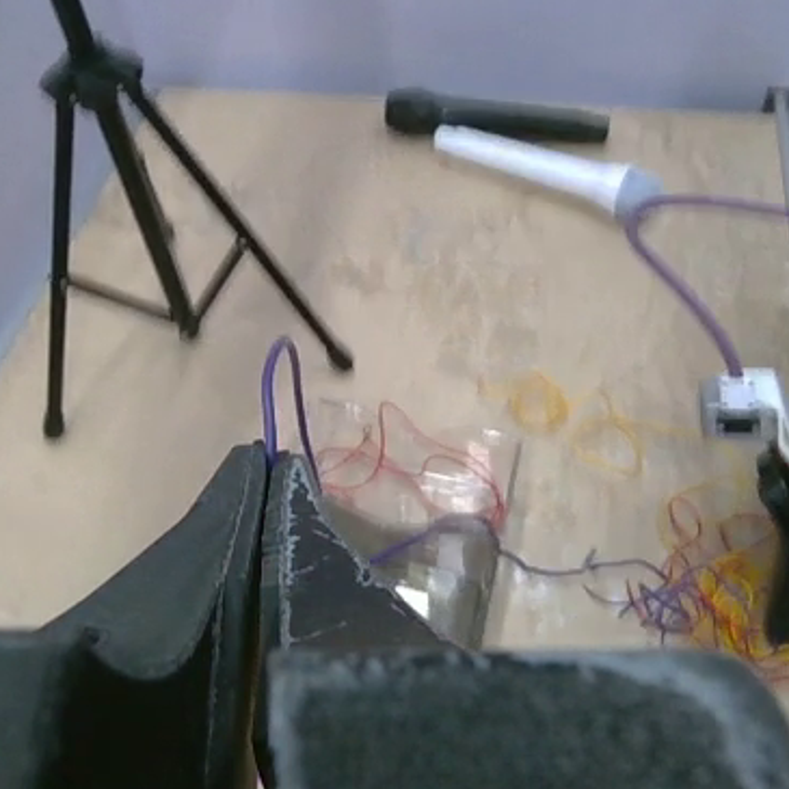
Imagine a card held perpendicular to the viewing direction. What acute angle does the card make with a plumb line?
roughly 55 deg
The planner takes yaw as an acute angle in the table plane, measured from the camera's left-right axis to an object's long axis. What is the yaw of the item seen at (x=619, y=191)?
roughly 33 deg
